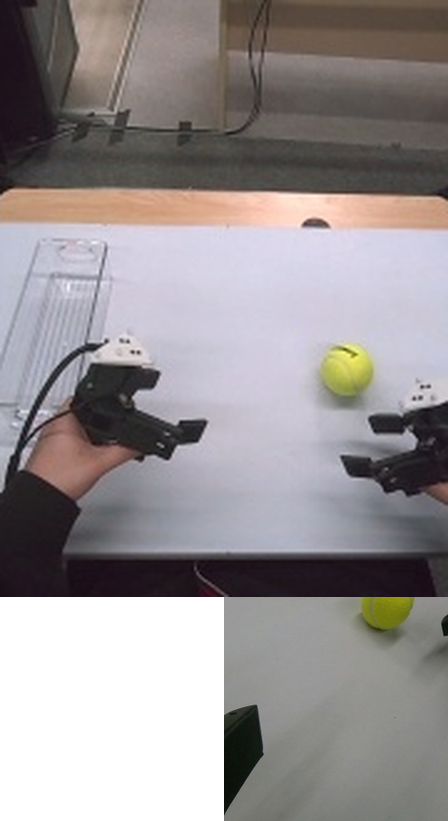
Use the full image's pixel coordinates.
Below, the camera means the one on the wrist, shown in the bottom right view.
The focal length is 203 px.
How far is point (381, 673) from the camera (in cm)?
24.7
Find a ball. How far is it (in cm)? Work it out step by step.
Location: (386, 611)
Endpoints: (362, 613), (409, 613)
Apparent size = 409 - 362 = 47 px
True size ≈ 5.7 cm
Distance from the camera = focal length * true size / apparent size = 203 * 5.7 / 47 = 24.6 cm
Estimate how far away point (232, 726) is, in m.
0.07
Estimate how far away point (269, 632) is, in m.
0.23
